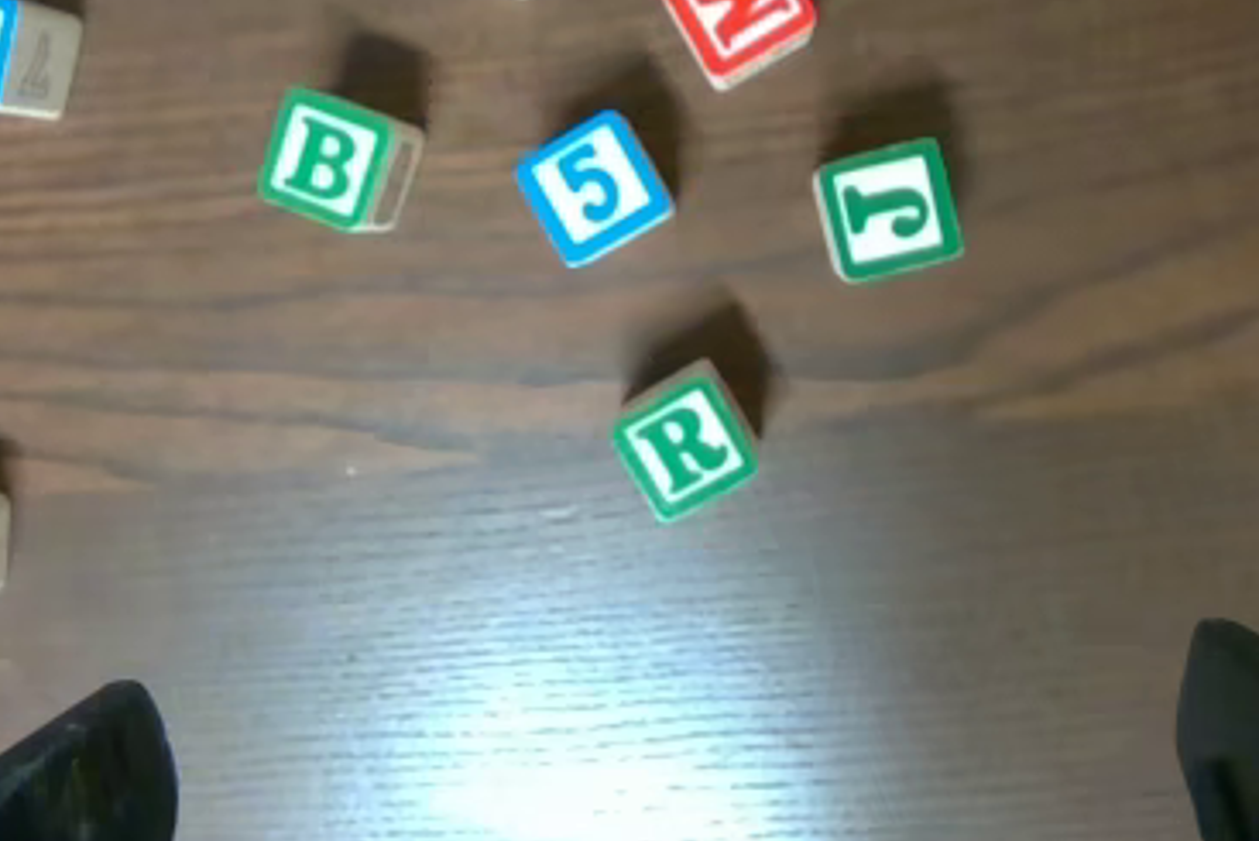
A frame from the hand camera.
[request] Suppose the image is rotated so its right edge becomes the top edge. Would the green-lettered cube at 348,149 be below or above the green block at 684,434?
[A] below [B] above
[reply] [A]
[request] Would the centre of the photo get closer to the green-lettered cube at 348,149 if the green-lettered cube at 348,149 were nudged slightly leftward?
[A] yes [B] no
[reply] [B]
